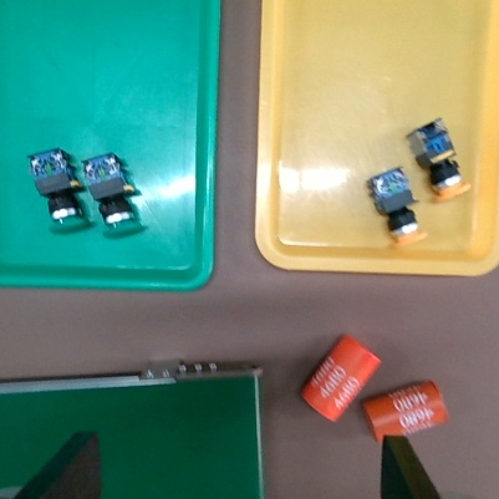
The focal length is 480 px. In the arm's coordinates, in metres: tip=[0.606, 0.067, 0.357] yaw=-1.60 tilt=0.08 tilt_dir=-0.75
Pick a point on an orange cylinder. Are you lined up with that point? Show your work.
Orange cylinder: pixel (350, 363)
Going straight down, the gripper lands at: (245, 310)
Gap right in the picture ~ 0.106 m
Gap up in the picture ~ -0.053 m
Picture right, in the arm's axes = (cos(yaw), sin(yaw)) = (cos(-1.60), sin(-1.60)) = (-0.029, -1.000)
Picture up, in the arm's axes = (-sin(yaw), cos(yaw)) = (1.000, -0.029)
Move = gap right * picture right + gap up * picture up = 0.106 * (-0.029, -1.000) + (-0.053) * (1.000, -0.029) = (-0.056, -0.104) m
Goal = tip + move = (0.606, 0.067) + (-0.056, -0.104) = (0.550, -0.037) m
Length of the move = sqrt((-0.056)**2 + (-0.104)**2) = 0.118 m
Lined up (within 0.02 m)? 0.118 >= 0.02, so no
